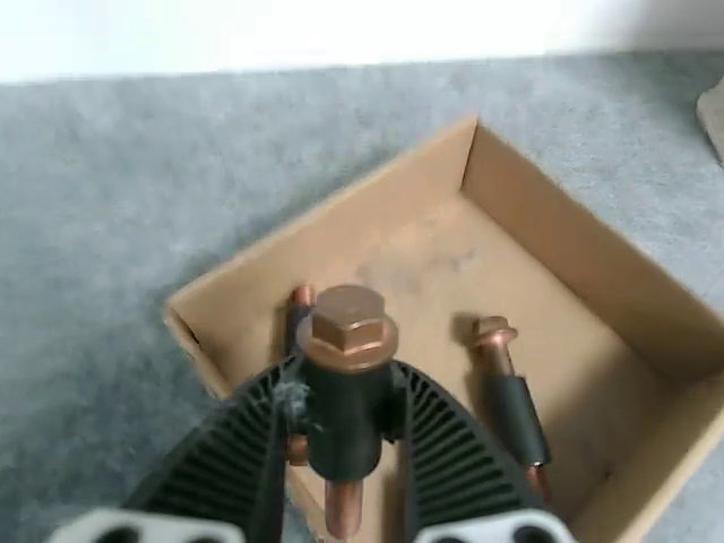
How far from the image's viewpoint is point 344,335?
0.101 meters

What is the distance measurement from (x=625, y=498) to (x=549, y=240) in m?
0.112

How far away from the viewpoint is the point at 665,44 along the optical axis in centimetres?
34.0

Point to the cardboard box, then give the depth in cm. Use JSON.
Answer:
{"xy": [566, 260], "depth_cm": 23.7}

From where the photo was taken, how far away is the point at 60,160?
26.9 centimetres

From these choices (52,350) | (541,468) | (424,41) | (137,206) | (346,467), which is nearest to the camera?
(346,467)

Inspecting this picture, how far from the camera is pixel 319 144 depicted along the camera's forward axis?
28.4cm

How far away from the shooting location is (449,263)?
250mm

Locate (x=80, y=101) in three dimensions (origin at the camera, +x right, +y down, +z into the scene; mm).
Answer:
(-166, -96, 288)

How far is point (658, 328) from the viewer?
0.704 feet

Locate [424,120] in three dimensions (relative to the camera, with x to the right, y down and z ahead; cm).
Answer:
(2.9, -8.9, 29.9)

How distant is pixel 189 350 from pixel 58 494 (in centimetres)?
8.3

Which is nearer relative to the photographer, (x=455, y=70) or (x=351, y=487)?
(x=351, y=487)

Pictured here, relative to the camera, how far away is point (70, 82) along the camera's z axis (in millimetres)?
295

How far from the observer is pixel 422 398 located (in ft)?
0.352

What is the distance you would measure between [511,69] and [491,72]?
0.56 inches

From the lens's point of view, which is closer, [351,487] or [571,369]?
[351,487]

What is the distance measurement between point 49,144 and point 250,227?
12.2 centimetres
